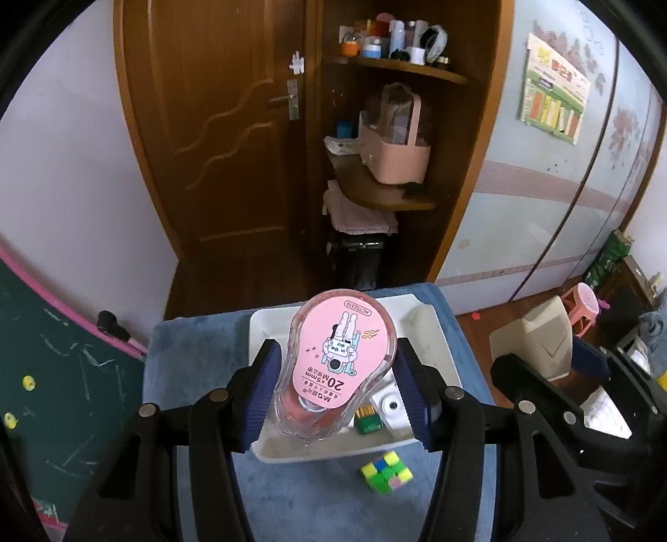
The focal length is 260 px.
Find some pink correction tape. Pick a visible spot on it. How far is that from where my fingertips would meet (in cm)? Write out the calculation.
Where the fingertips would meet: at (333, 345), depth: about 13.1 cm
Pink correction tape: at (341, 349), depth: about 10.2 cm
Forward = object depth - fingertip depth = 10.2 - 13.1 = -2.9 cm
Right of the fingertips: about 0.3 cm
Down from the fingertips: about -0.6 cm
Total distance = sqrt(forward^2 + right^2 + down^2) = sqrt((-2.9)^2 + 0.3^2 + (-0.6)^2) = 3.0 cm
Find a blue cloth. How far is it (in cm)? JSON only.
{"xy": [209, 349], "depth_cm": 44.0}
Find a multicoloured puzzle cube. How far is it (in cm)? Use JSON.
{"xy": [385, 473], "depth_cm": 27.4}
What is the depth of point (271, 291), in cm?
134.4
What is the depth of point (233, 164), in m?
1.05
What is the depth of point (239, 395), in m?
0.08
